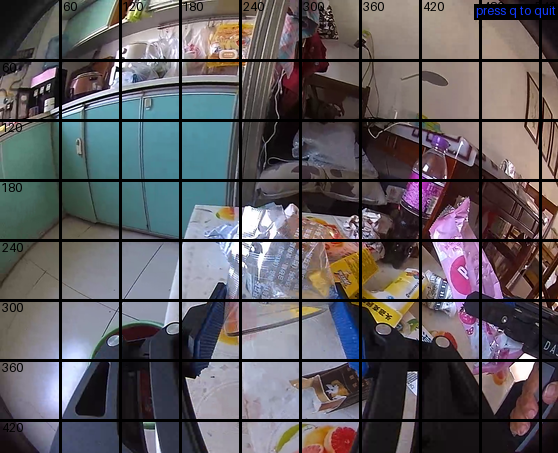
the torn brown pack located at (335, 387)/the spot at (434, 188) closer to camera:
torn brown pack located at (335, 387)
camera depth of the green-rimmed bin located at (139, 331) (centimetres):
37
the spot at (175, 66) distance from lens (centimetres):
71
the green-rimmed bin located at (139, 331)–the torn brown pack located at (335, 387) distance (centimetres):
44
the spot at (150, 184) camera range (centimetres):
81
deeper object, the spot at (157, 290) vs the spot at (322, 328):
spot at (157, 290)
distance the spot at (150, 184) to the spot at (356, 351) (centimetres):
99
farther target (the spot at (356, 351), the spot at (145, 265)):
spot at (145, 265)
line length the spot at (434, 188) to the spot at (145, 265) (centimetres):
102
